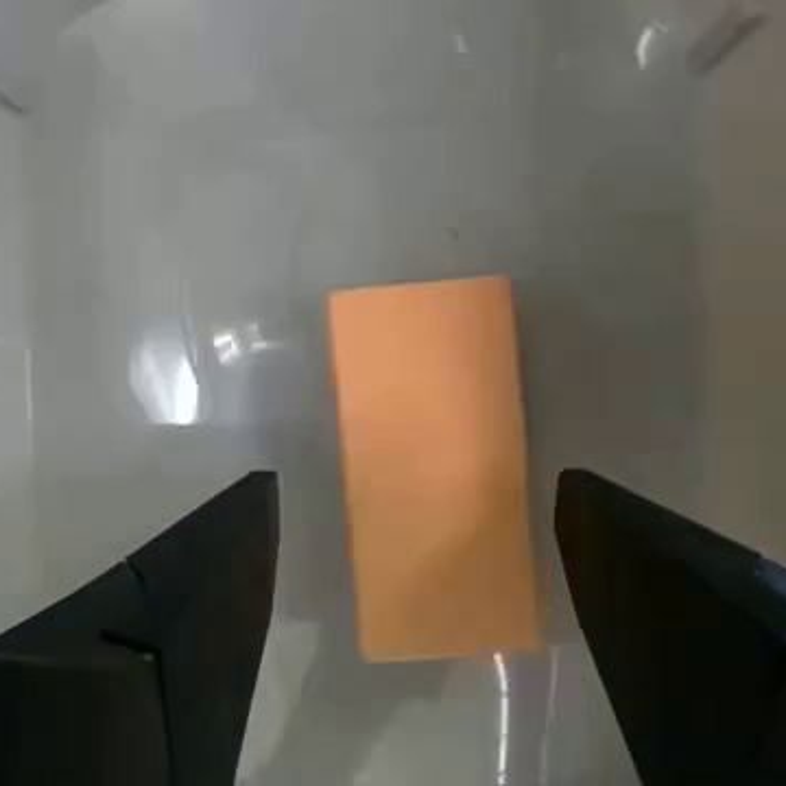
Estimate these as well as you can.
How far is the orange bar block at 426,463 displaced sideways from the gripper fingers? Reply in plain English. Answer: Compared with the fingertips, the orange bar block at 426,463 sits off to the side by 0.1 cm to the left.
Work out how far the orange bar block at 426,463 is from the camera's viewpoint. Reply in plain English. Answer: The orange bar block at 426,463 appears at a camera distance of 11.5 cm.
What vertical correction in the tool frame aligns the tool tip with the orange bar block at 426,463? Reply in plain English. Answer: To line the gripper up with the orange bar block at 426,463 in its own frame, it must move 0.4 cm up.
